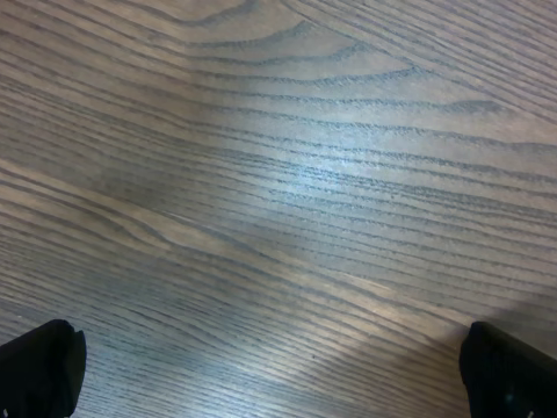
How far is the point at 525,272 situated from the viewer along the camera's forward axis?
0.752 feet

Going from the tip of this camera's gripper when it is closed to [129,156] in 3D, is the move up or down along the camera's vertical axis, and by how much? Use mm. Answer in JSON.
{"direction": "up", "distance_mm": 62}

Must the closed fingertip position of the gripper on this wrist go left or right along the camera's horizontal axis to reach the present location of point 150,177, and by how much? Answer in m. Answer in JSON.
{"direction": "left", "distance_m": 0.062}

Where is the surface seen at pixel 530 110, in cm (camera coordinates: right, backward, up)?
(14.3, -21.9, 5.6)

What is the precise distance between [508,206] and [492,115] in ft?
0.174

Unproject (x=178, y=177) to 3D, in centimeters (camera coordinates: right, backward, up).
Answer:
(-5.3, -19.7, 1.7)

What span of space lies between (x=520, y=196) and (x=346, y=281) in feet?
0.371

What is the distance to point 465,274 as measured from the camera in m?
0.224

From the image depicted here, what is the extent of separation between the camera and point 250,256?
206mm

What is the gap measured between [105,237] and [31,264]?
0.041 meters

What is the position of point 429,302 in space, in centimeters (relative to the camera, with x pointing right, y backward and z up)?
(8.8, -22.3, -5.5)

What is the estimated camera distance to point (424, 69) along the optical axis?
0.208 metres

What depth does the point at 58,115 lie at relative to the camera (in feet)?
0.609

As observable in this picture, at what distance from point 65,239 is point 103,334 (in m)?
0.056

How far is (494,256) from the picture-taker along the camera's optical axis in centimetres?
22.5

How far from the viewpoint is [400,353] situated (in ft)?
0.736

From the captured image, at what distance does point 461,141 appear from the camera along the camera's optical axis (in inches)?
8.48

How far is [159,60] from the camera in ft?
0.622

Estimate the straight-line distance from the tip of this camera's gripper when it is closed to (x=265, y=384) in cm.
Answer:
13.8

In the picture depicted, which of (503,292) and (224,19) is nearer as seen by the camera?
(224,19)

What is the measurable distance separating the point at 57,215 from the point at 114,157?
4.3 cm

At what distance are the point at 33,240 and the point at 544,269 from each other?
11.46 inches

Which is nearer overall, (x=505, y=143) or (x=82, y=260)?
(x=82, y=260)

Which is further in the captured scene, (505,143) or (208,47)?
(505,143)

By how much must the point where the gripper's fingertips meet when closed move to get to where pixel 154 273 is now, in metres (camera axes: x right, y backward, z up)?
(-0.061, -0.105, -0.001)
